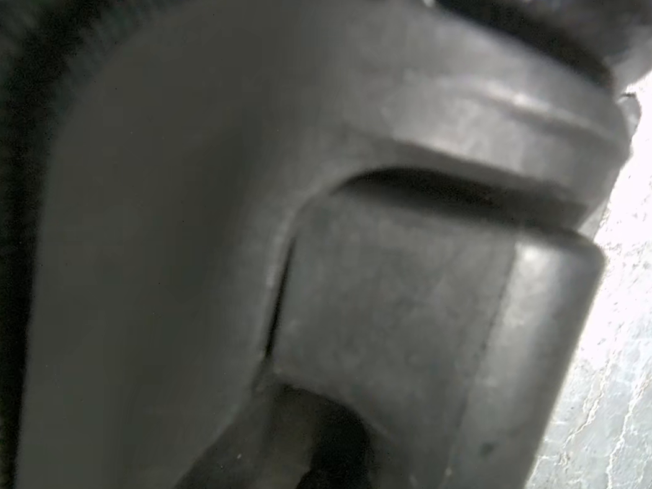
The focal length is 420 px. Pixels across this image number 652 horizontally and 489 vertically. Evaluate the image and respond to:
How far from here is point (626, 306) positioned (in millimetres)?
231

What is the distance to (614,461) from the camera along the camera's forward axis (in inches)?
9.81

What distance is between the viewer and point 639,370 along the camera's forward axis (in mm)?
236

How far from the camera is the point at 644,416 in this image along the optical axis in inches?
9.43

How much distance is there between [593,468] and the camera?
0.25m
